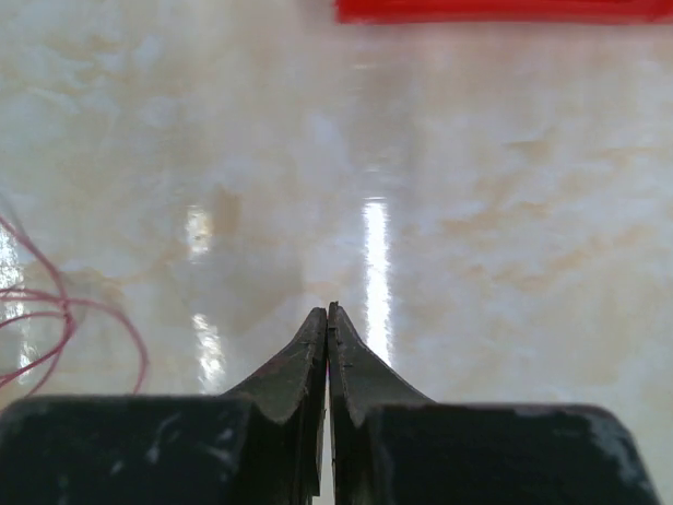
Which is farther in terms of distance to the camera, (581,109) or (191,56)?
(581,109)

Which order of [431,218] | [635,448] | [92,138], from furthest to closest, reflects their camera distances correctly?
[431,218], [92,138], [635,448]

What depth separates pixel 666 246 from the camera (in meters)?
0.208

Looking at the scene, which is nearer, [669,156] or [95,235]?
[95,235]

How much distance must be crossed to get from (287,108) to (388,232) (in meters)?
0.065

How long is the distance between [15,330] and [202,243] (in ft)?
0.257

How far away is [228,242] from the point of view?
173 mm

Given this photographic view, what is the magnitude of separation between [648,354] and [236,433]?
249 mm

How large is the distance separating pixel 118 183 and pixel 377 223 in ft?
0.340

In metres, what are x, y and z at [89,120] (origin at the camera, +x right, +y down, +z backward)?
(-0.092, -0.049, -0.159)

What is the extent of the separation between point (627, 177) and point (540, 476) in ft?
0.707

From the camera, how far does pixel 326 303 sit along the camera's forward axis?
183 millimetres

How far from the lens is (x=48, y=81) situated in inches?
6.12

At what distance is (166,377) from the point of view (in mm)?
175

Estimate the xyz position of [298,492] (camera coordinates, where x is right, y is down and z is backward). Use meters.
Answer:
(-0.006, 0.036, -0.063)

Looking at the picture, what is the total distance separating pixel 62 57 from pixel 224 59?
2.26 inches

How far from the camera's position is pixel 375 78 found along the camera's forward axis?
0.175 meters

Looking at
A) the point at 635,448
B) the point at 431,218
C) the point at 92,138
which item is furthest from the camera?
the point at 431,218

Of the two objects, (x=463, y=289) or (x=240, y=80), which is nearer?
(x=240, y=80)

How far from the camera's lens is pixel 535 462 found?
1.21 inches

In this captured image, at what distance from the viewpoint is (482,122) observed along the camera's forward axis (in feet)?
0.606

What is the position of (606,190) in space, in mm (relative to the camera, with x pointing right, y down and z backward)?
(127, -29, -199)

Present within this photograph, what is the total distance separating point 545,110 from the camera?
0.189m
